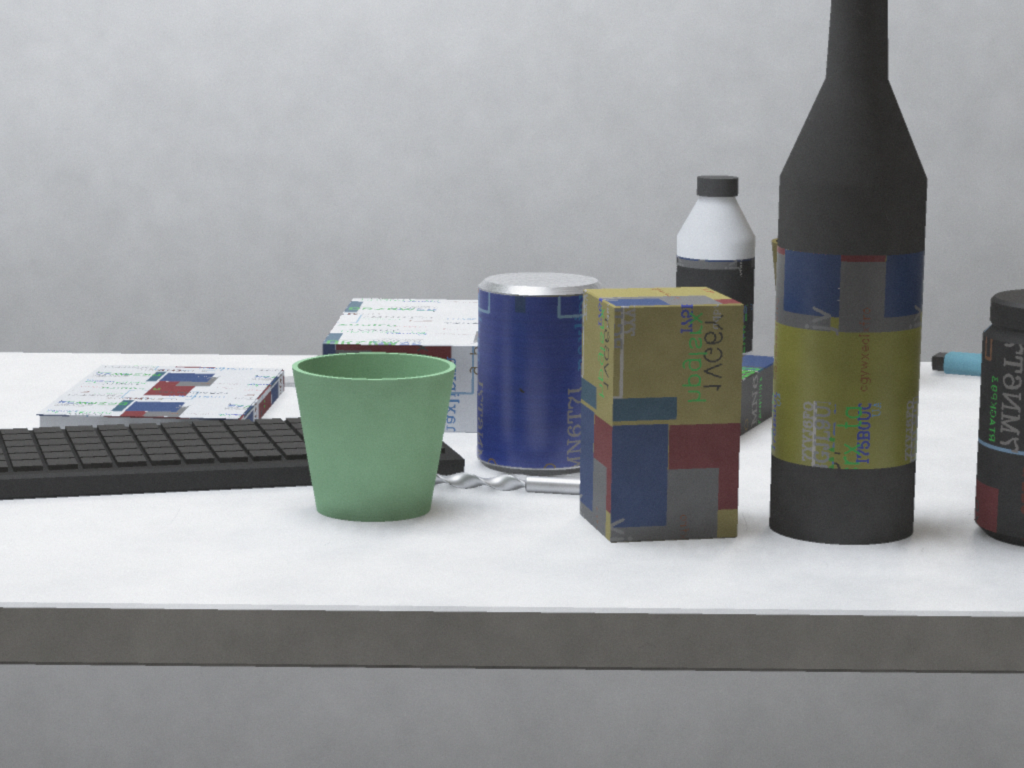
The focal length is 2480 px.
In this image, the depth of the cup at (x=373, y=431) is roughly 4 feet.
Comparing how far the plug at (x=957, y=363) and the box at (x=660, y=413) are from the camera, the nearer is the box.
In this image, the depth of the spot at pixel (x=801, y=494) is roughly 4 feet.
